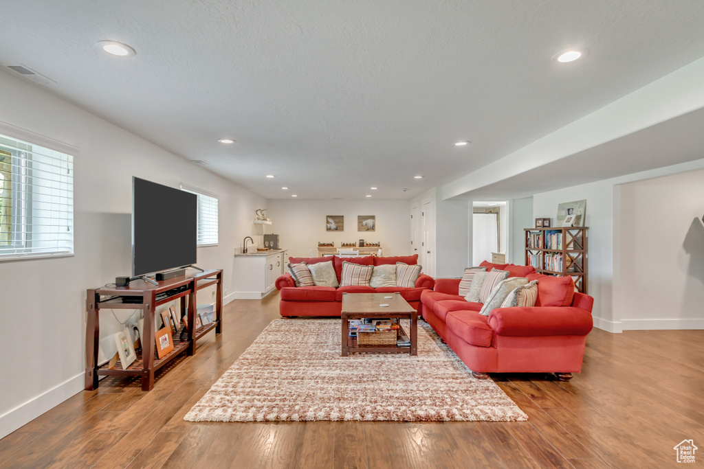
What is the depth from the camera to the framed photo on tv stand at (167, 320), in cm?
343.1
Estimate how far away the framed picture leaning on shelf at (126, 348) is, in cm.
286.5
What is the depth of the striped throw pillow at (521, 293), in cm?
302.1
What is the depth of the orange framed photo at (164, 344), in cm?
307.0
